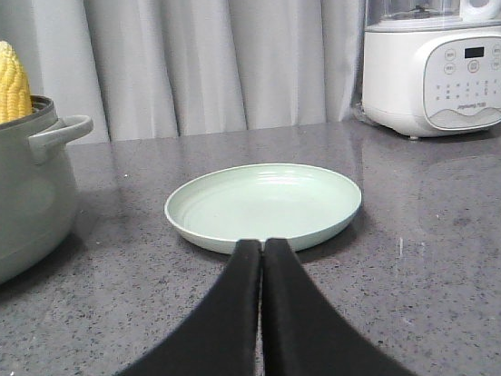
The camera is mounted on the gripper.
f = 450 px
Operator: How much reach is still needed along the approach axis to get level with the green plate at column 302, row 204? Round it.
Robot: Estimated 34 cm.
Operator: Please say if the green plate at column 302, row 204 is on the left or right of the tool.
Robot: Looks like right.
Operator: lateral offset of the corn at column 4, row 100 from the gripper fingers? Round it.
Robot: Roughly 24 cm left.
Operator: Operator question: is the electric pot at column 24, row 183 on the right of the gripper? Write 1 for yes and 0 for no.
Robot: 0
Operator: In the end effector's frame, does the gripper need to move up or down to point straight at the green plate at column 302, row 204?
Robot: It's down.
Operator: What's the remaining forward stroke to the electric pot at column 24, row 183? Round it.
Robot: Around 24 cm forward.
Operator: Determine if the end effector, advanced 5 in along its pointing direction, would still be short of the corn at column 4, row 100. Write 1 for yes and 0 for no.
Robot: 1
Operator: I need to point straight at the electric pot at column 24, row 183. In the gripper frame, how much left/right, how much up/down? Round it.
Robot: It's 19 cm left and 8 cm down.
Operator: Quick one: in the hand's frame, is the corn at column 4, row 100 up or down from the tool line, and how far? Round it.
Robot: Move 3 cm down.
